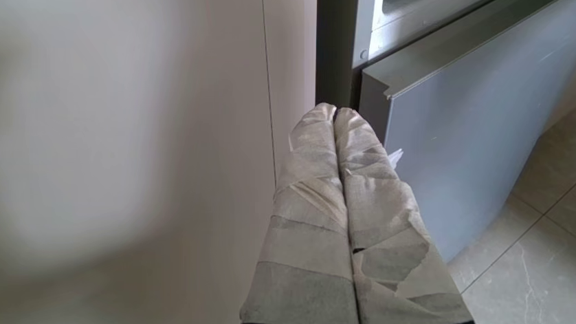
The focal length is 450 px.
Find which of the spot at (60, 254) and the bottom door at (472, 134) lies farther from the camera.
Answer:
The bottom door at (472, 134)
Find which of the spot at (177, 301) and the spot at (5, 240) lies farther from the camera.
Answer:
The spot at (177, 301)
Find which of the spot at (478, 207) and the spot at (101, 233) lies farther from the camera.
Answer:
The spot at (478, 207)
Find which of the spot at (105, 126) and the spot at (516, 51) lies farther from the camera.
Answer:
The spot at (516, 51)
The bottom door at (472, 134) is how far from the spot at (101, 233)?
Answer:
0.579 m
